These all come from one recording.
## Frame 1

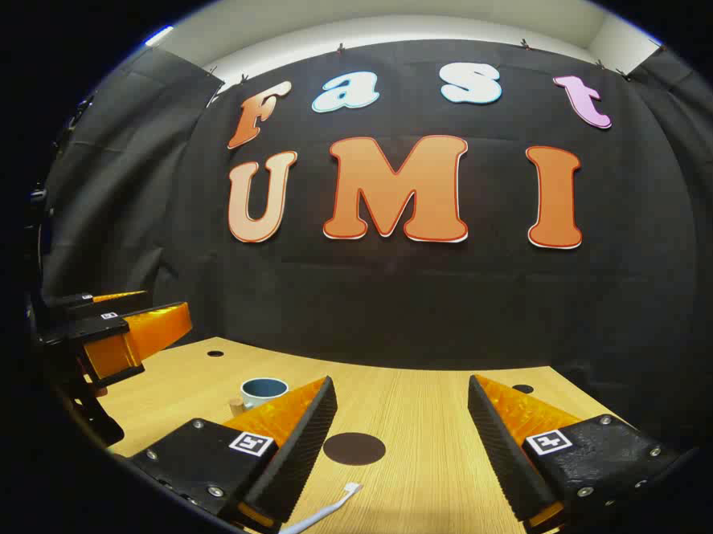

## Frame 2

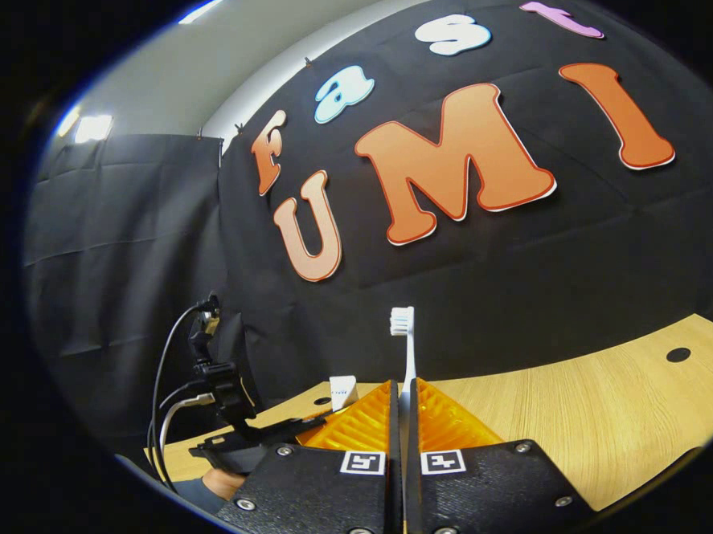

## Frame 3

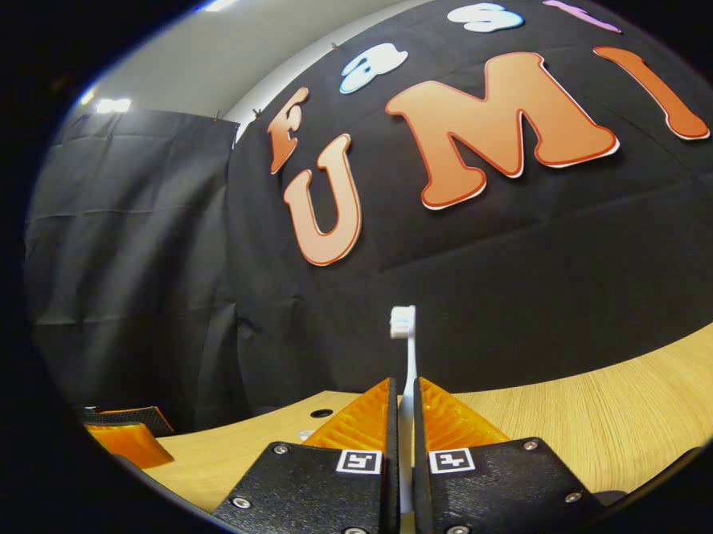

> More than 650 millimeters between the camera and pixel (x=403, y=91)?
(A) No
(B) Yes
(A) No
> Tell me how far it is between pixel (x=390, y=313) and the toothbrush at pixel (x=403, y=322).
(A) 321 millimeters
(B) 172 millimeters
(A) 321 millimeters
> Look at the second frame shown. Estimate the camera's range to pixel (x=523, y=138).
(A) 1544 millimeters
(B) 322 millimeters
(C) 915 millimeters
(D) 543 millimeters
(B) 322 millimeters
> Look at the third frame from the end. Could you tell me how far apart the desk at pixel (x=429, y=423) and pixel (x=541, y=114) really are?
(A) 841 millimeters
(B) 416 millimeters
(A) 841 millimeters
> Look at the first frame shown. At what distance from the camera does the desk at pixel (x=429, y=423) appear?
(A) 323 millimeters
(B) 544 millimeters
(A) 323 millimeters
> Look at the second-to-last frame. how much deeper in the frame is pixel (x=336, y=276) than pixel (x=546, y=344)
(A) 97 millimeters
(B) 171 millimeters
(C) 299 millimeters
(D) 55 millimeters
(C) 299 millimeters
